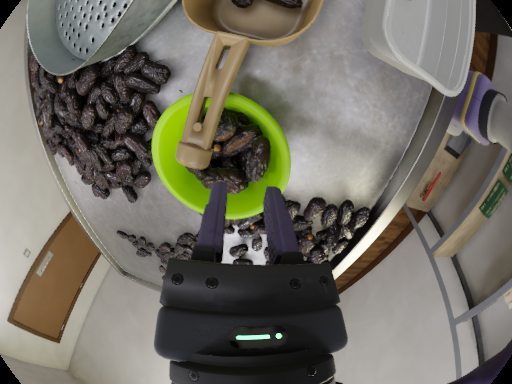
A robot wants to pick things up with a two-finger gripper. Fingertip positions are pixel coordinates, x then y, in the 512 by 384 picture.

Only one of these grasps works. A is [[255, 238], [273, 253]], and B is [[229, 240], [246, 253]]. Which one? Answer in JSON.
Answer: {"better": "B", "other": "misses"}

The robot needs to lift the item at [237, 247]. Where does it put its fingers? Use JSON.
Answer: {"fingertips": [[227, 238], [249, 255]]}

